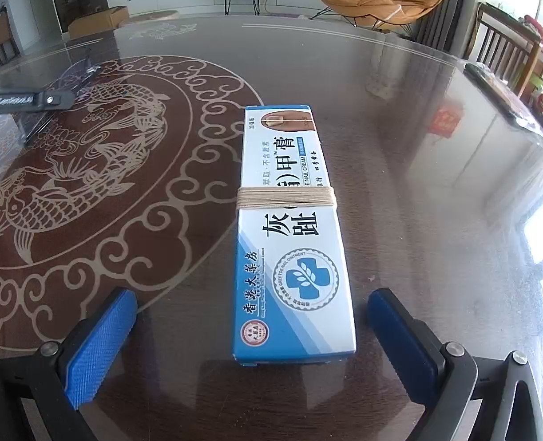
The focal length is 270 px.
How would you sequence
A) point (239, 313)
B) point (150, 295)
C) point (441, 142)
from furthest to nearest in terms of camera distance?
point (441, 142), point (150, 295), point (239, 313)

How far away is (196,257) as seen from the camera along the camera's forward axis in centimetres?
12.6

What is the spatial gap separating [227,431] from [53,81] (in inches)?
16.69

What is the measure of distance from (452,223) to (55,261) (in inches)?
9.43

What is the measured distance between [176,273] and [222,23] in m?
0.406

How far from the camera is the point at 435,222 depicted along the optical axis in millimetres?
148

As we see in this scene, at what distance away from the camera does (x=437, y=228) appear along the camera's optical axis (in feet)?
0.477

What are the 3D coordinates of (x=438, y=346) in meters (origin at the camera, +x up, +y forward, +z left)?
(-0.041, 0.069, -0.055)

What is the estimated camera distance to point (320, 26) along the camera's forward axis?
35.9 centimetres

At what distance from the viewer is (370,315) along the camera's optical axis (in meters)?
0.111

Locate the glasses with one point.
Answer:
(77,83)

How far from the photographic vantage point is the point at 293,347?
78mm

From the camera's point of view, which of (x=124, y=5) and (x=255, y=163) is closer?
(x=255, y=163)

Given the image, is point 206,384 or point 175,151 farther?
point 175,151

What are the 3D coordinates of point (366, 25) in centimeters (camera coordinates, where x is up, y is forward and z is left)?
(123.2, 134.5, -63.6)

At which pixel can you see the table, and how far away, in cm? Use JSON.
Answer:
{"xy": [423, 172], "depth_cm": 17.2}

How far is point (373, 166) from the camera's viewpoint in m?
0.170

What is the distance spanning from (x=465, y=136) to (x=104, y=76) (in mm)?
393

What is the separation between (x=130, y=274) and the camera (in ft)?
0.388
